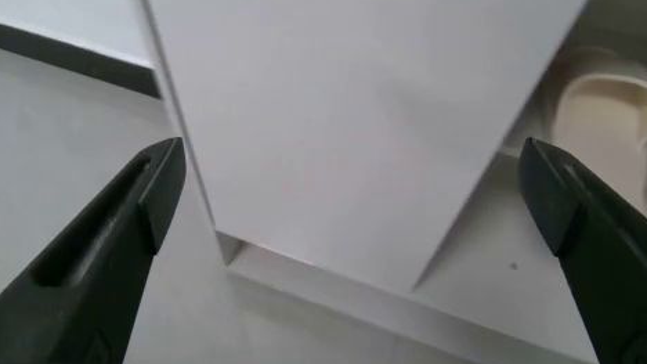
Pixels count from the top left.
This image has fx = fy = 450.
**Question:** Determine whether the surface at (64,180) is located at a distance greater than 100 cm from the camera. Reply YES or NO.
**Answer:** NO

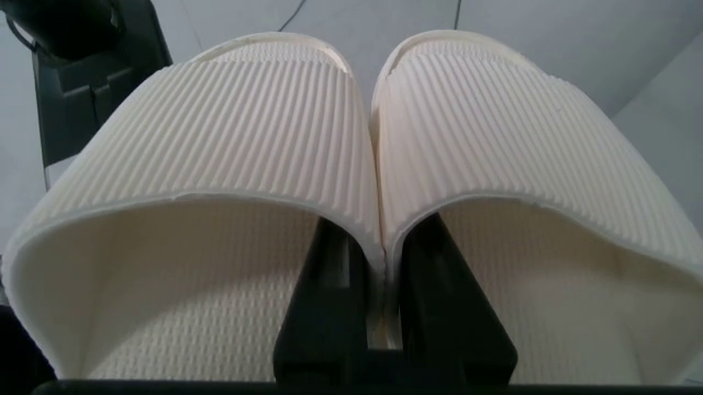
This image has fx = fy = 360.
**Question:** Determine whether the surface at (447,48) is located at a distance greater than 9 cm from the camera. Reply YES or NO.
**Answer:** YES

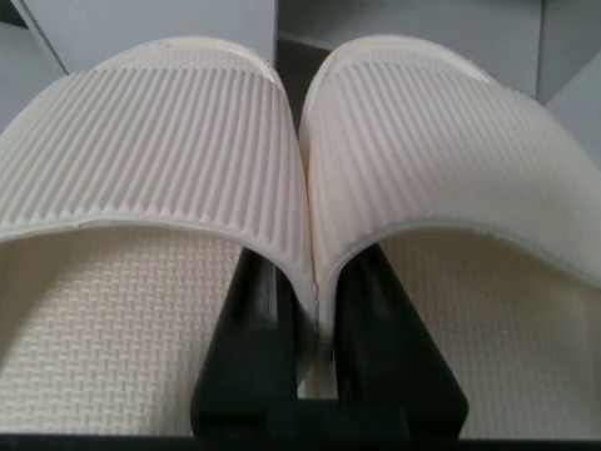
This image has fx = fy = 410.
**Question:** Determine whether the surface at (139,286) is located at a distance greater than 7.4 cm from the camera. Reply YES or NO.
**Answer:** YES

